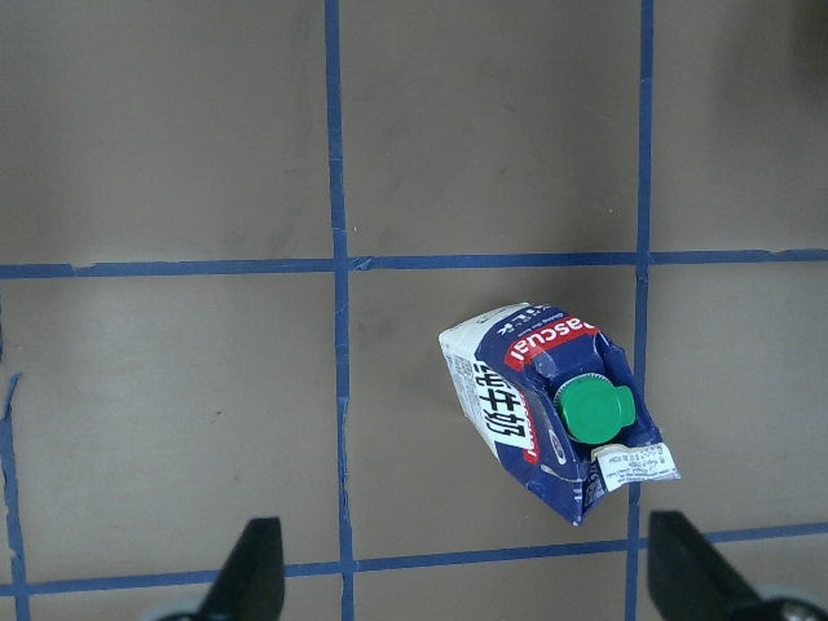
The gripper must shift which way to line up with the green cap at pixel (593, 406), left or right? right
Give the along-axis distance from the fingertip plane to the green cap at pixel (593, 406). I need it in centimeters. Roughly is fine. 13
